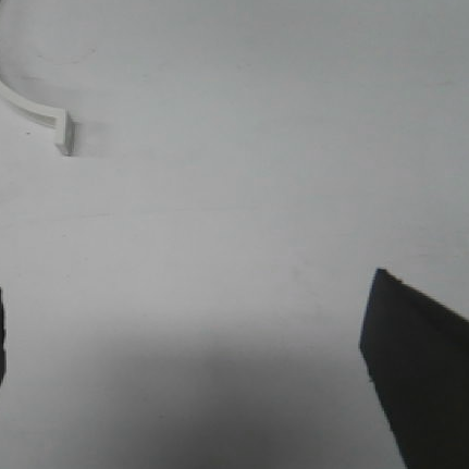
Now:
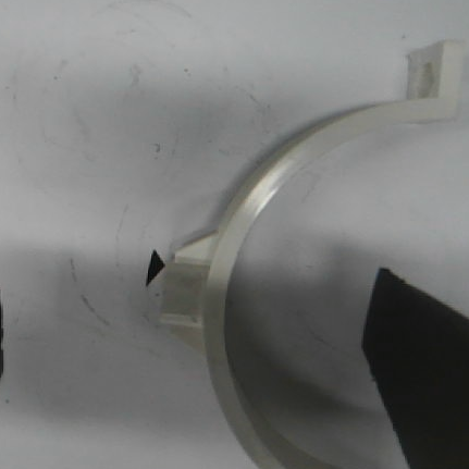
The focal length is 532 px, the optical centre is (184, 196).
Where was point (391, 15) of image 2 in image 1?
out of view
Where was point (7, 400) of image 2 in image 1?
out of view
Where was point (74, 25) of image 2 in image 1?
out of view
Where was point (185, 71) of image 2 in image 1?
out of view
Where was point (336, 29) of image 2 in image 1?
out of view
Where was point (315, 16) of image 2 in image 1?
out of view
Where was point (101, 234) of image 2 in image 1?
out of view
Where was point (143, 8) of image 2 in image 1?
out of view
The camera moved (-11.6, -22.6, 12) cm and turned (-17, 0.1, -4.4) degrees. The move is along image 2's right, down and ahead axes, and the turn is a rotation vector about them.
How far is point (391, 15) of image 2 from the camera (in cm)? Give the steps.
In image 1: out of view, so can't triangulate
Depth ≈ 15.6 cm
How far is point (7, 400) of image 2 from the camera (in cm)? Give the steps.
In image 1: out of view, so can't triangulate
Depth ≈ 16.1 cm
